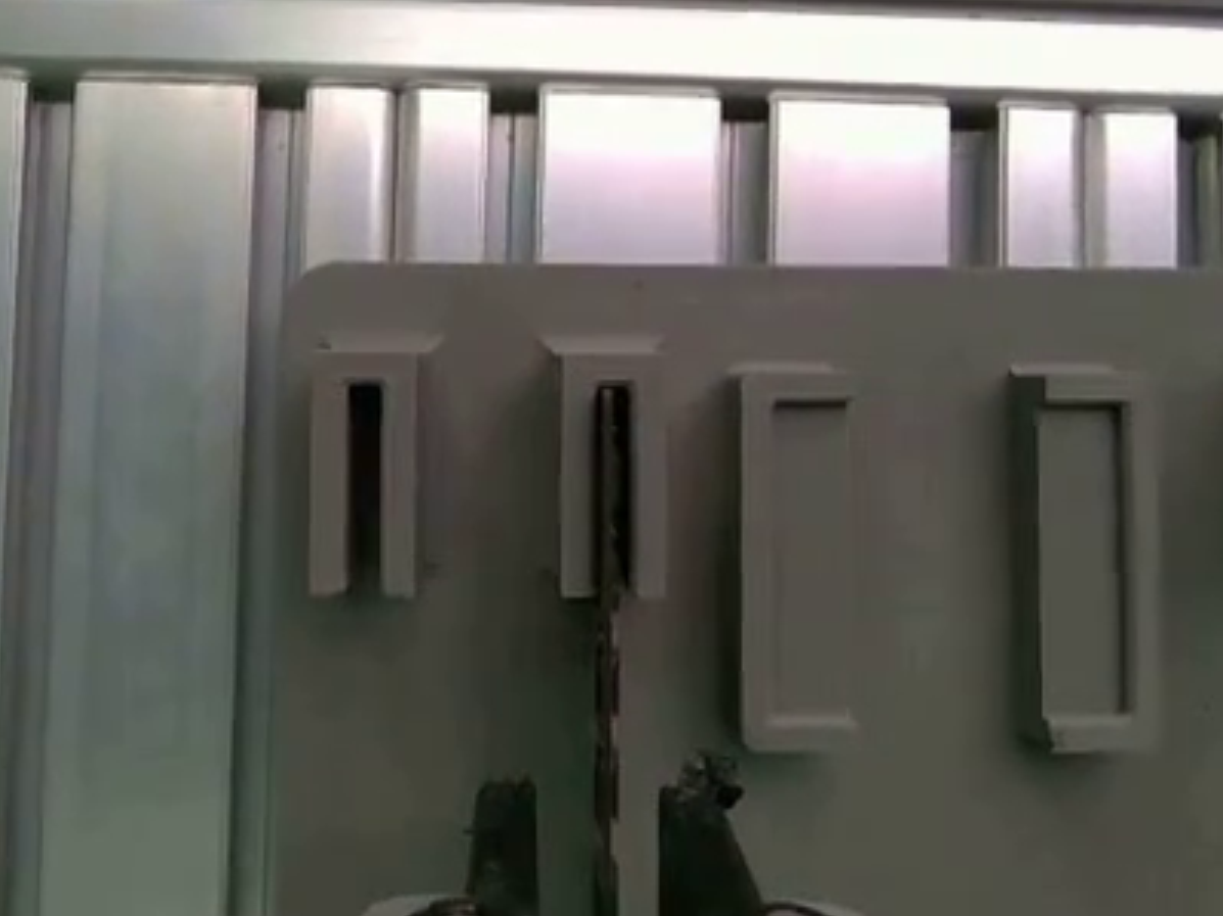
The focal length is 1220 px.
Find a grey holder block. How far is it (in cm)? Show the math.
Position in the image: (1086, 418)
Endpoints: (1085, 369), (1085, 752)
Size in pixels = 752 - 369 = 383 px
True size: about 5.9 cm
Distance from the camera = focal length * true size / size in pixels = 1220 * 5.9 / 383 = 18.8 cm
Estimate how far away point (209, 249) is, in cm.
20.4
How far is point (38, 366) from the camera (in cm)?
20.3
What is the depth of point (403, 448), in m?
0.175
